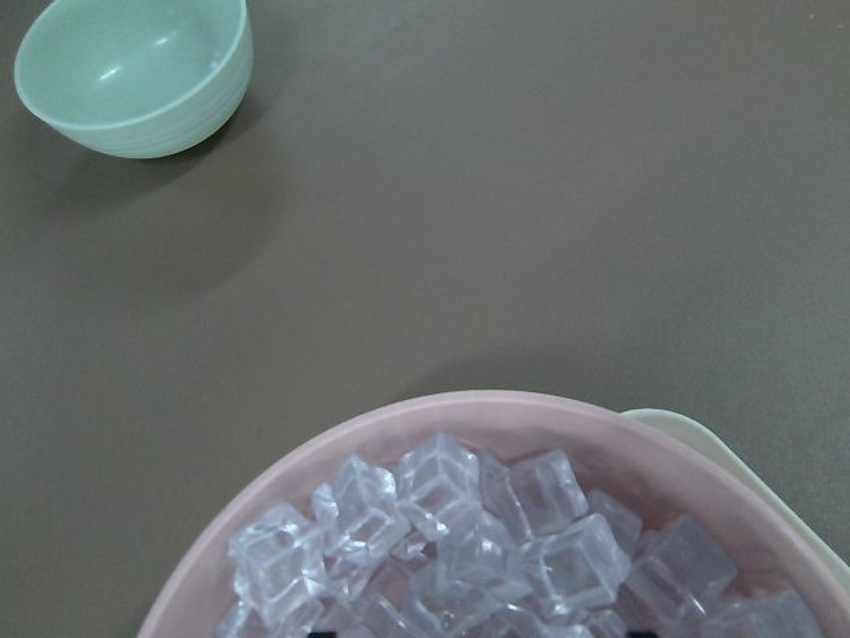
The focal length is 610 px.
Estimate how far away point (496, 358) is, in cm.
29.5
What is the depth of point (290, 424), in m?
0.293
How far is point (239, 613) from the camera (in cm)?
18.7
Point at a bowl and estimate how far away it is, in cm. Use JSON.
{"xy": [137, 79], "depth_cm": 39.5}
